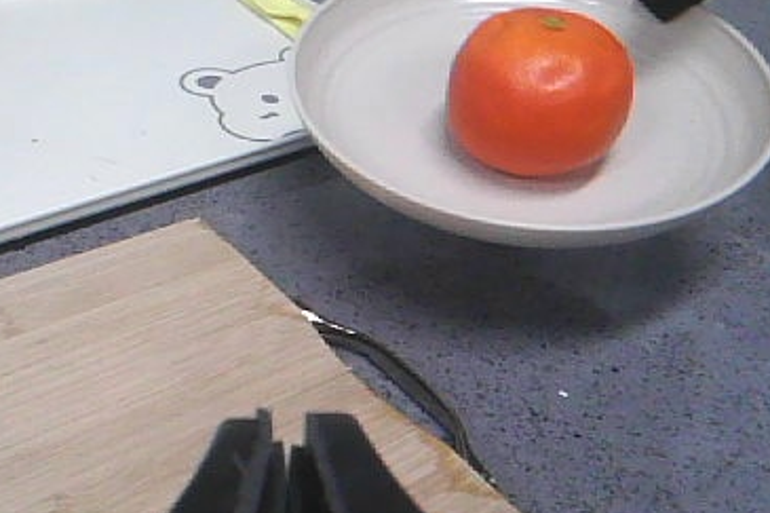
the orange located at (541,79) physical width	0.071 m
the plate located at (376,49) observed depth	0.474 m
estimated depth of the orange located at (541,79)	0.396 m
